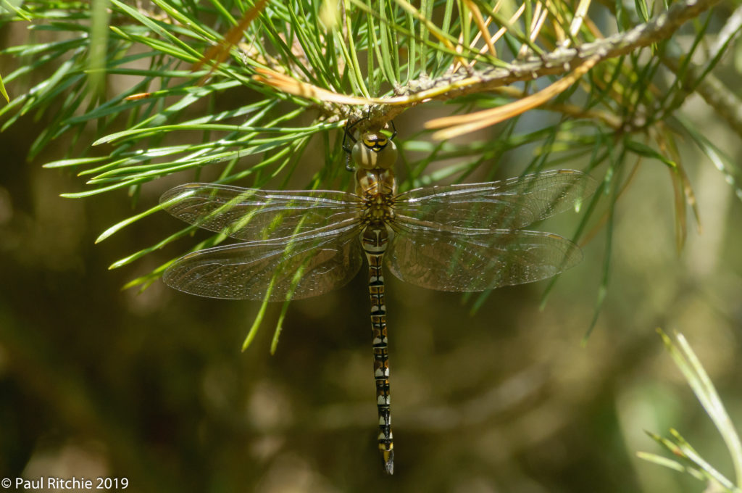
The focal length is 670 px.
Would you mind estimating how wide the dragonfly at (x=380, y=237) is (centimetres)? Roughly is fine. Leave out the unit.
=> 8
Depth of the dragonfly at (x=380, y=237) from the viewer (centimetres)? Roughly is fine. Leave out the unit.
=> 13
